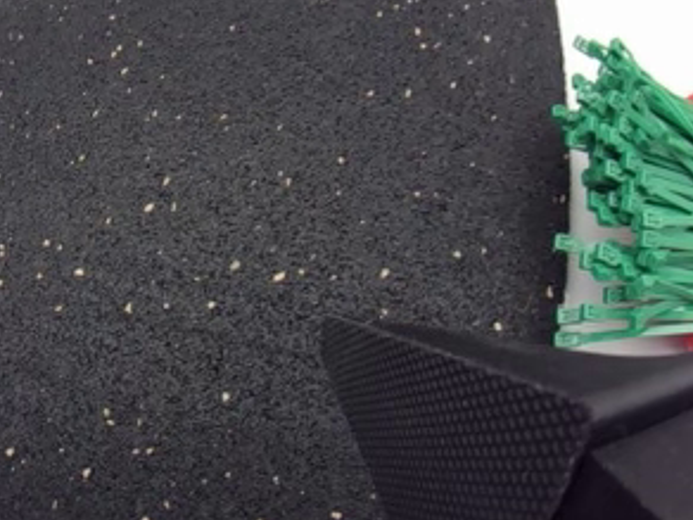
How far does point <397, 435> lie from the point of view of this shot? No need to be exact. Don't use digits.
nine centimetres
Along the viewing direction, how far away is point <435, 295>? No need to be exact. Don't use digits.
thirty centimetres
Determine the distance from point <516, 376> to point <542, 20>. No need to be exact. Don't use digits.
thirty-six centimetres
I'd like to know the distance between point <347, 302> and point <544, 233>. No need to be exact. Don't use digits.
twelve centimetres
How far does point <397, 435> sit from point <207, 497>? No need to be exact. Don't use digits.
twenty-two centimetres
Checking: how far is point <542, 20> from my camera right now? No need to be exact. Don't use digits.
thirty-five centimetres
